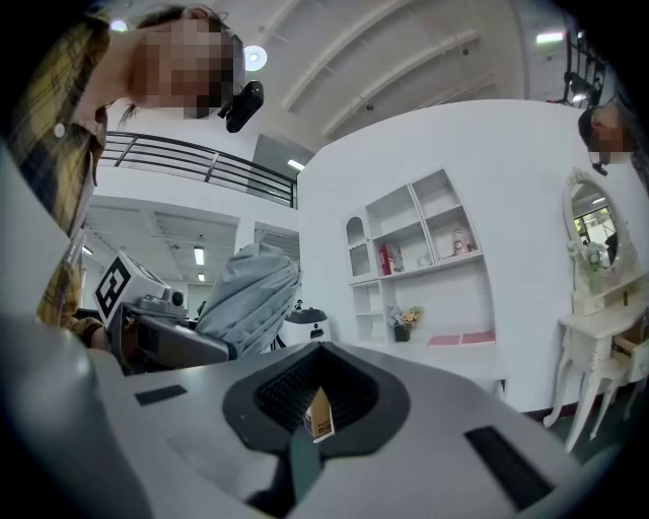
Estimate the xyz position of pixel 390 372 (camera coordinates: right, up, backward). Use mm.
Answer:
(33, -54, -64)

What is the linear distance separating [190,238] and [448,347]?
152.31 inches

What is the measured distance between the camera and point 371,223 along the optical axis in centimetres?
123.0

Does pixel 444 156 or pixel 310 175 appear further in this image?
pixel 310 175

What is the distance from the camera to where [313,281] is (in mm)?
2024

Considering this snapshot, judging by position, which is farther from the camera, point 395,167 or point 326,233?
point 326,233

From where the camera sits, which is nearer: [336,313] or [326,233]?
[336,313]

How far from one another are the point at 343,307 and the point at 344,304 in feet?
0.123

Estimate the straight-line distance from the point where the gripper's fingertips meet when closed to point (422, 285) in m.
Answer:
1.214

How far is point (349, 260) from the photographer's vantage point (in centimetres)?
130.1

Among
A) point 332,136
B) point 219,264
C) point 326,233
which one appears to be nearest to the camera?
point 326,233

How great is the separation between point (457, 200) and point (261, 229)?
2438mm

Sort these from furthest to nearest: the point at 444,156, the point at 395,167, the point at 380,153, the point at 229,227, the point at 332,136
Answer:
the point at 332,136 → the point at 229,227 → the point at 380,153 → the point at 395,167 → the point at 444,156

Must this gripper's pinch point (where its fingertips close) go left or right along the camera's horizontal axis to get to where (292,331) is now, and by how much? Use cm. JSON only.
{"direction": "left", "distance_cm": 27.5}

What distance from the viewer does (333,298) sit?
67.84 inches

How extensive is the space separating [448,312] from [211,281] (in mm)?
6133

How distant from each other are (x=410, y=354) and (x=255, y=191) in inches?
121.73

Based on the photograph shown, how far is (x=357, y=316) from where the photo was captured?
3.950 ft

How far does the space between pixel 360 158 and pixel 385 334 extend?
189.8cm

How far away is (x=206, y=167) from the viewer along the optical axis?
72.42 inches

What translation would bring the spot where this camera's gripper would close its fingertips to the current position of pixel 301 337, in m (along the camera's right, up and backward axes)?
(-0.196, -0.585, -1.144)

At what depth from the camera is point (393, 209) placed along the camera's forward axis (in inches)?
49.93

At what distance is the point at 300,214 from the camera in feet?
8.213

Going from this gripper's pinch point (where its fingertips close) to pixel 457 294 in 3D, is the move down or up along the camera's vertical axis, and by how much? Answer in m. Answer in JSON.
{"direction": "down", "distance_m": 0.159}

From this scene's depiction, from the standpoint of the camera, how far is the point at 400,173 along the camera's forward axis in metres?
1.255

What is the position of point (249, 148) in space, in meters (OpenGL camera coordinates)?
(-1.576, 2.423, -2.587)

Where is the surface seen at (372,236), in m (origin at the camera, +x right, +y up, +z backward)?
(0.378, 0.214, -1.177)
